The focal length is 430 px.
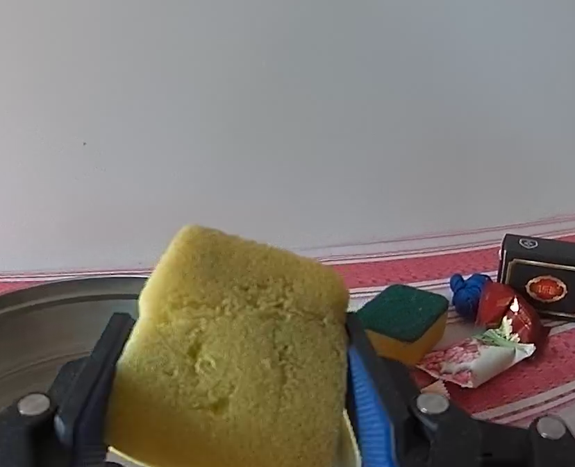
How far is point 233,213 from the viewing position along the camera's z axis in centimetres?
43.0

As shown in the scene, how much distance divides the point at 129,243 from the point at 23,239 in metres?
0.122

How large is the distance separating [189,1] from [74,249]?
0.922 feet

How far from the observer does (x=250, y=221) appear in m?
0.437

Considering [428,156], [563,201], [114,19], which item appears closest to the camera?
[114,19]

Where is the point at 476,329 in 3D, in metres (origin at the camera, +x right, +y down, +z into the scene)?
(0.152, 0.076, 0.310)

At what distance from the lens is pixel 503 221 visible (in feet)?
1.648

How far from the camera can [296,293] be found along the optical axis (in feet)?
0.360

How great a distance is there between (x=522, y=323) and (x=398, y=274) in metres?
0.145

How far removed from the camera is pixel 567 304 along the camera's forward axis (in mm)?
291

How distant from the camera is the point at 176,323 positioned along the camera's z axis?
9.7 cm

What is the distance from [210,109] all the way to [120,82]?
3.55 inches

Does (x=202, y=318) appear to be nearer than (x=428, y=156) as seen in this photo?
Yes

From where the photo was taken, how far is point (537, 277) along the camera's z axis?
0.300 metres

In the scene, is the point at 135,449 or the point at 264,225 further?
the point at 264,225

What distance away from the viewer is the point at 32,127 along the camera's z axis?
35.5 cm

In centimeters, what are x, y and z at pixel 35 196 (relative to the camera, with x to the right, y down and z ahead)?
(-25.8, -3.6, 38.2)

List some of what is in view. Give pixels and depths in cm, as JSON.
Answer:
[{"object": "floral sachet", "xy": [474, 357], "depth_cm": 25.0}, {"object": "black box", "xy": [547, 284], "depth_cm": 29.6}, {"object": "green-topped sponge", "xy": [405, 319], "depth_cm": 28.3}, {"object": "red-striped tablecloth", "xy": [557, 399], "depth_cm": 22.6}, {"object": "yellow sponge", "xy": [238, 364], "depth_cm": 9.5}]
